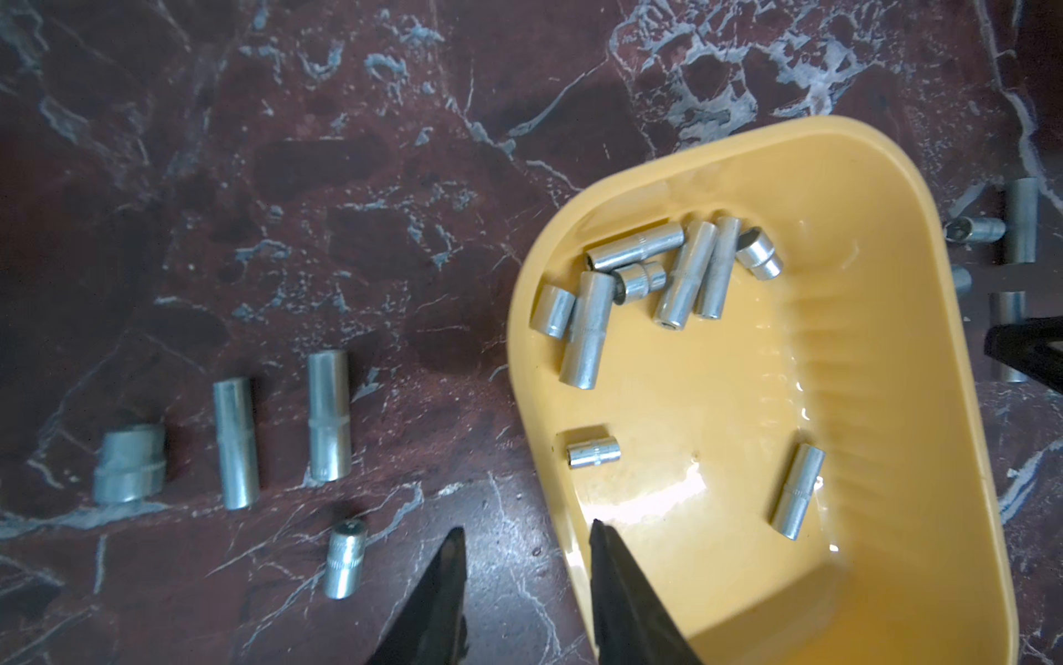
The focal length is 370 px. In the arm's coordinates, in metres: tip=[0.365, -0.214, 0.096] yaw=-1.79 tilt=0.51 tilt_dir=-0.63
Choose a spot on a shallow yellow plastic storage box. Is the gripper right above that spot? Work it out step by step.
Shallow yellow plastic storage box: at (832, 354)
Going straight down, the gripper lands at: (493, 446)
Offset right in the picture ≈ 0.164 m
Offset up in the picture ≈ 0.038 m
Picture right, in the arm's axes = (cos(yaw), sin(yaw)) = (cos(-1.79), sin(-1.79)) = (-0.217, -0.976)
Picture up, in the arm's axes = (-sin(yaw), cos(yaw)) = (0.976, -0.217)
Move = offset right · picture right + offset up · picture up = 0.164 · (-0.217, -0.976) + 0.038 · (0.976, -0.217) = (0.001, -0.168) m
Target = tip + move = (0.365, -0.214) + (0.001, -0.168) = (0.366, -0.382) m
Distance to move = √(0.001² + (-0.168)²) = 0.168 m
Lined up (within 0.02 m)? 0.168 ≥ 0.02, so no
